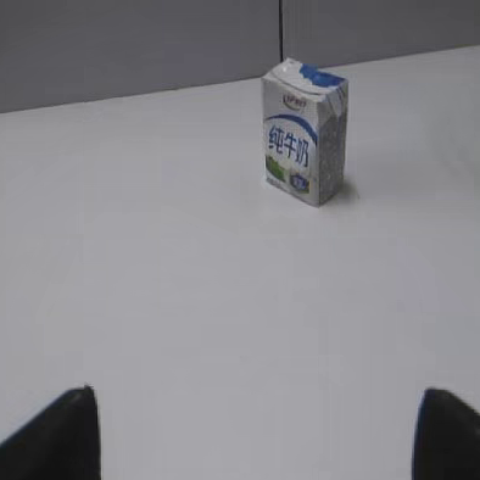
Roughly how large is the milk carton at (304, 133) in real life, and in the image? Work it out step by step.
Physical size ≈ 11.2 cm
Opposite edges: (304, 63), (304, 201)
Size in pixels = 201 - 63 = 138 px
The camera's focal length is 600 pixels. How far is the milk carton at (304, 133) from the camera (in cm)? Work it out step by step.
Distance from the camera = focal length * physical size / size in pixels = 600 * 11.2 / 138 = 48.7 cm
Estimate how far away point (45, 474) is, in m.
0.093
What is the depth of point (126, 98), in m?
0.671
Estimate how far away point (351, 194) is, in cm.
52.6
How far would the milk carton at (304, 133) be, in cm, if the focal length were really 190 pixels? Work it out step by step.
Distance from the camera = focal length * physical size / size in pixels = 190 * 11.2 / 138 = 15.4 cm
